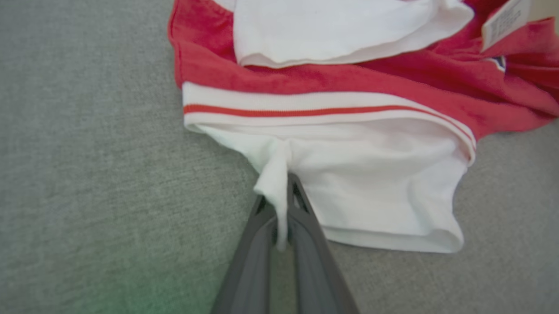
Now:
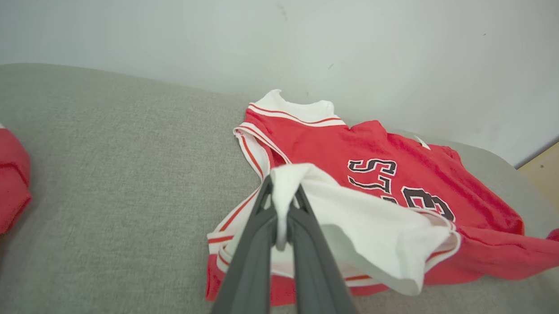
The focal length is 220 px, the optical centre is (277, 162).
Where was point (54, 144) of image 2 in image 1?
out of view
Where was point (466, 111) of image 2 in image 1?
out of view
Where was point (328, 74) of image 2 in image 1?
out of view
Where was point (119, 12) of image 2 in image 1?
out of view
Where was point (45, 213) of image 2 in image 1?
out of view
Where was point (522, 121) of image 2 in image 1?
out of view
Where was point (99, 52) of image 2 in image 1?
out of view
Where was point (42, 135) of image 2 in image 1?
out of view
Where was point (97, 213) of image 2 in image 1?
out of view
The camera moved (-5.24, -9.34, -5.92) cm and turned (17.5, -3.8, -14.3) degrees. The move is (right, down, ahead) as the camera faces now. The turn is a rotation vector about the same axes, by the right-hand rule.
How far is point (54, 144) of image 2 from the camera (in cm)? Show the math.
Same point in image 1: out of view, so can't triangulate
Depth by eye ≈ 18.9 cm
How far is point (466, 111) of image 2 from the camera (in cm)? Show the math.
Same point in image 1: out of view, so can't triangulate
Depth by eye ≈ 76.9 cm
